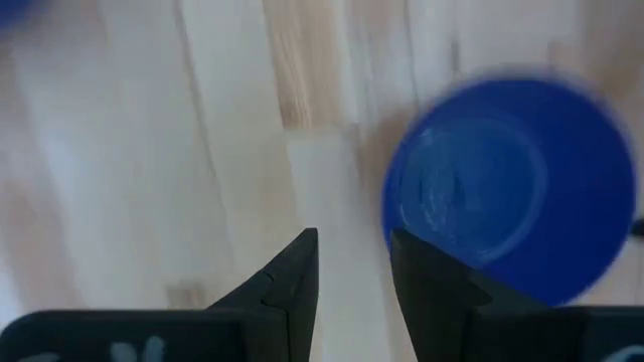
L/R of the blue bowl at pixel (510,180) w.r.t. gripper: Right.
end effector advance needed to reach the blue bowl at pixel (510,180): 8 cm.
